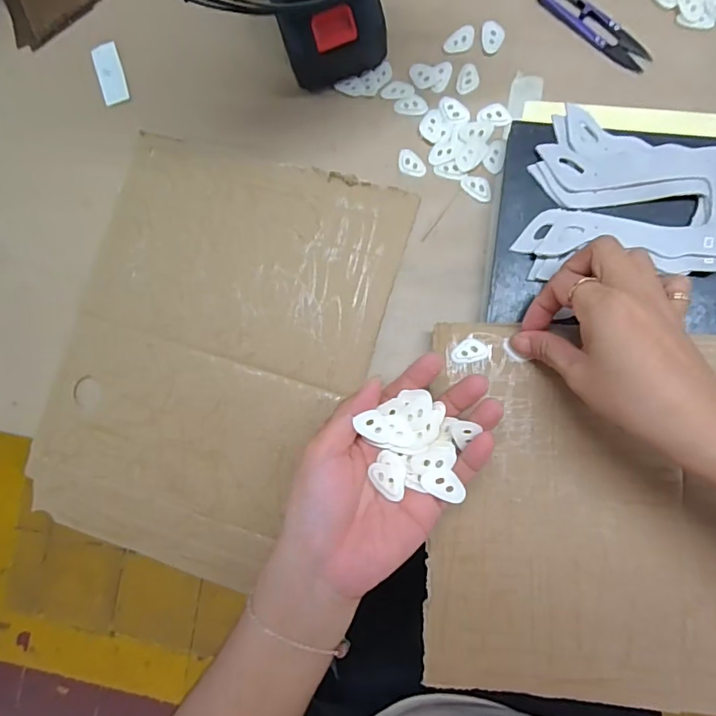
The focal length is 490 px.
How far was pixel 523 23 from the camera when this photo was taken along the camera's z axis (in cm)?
37.5

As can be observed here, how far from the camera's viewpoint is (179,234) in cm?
39.5

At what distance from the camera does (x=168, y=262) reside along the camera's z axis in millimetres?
393

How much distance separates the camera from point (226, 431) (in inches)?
14.63

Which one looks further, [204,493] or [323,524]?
[204,493]

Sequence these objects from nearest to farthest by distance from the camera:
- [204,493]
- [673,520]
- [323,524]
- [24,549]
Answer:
1. [323,524]
2. [673,520]
3. [204,493]
4. [24,549]

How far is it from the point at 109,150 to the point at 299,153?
0.164 metres

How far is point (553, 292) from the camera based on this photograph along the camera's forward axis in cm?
30.1

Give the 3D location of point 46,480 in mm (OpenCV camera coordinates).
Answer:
(-248, 98, 386)

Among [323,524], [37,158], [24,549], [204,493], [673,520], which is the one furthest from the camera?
[24,549]

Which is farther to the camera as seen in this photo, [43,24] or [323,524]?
[43,24]

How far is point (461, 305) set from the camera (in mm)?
368

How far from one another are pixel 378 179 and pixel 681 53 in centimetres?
24.2

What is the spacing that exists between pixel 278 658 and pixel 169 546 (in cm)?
14.5

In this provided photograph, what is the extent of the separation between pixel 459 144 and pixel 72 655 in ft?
4.548

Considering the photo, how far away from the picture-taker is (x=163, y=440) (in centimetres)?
37.7

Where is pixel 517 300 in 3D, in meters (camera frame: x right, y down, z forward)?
(0.112, -0.040, 0.342)

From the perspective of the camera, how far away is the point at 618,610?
1.036 feet

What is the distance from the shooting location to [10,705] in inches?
44.89

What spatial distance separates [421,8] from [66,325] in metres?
0.385

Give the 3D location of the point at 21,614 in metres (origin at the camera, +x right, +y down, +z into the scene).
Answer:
(-0.804, 0.612, 1.160)

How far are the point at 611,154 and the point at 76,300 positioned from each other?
42.7 centimetres

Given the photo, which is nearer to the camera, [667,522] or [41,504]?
[667,522]
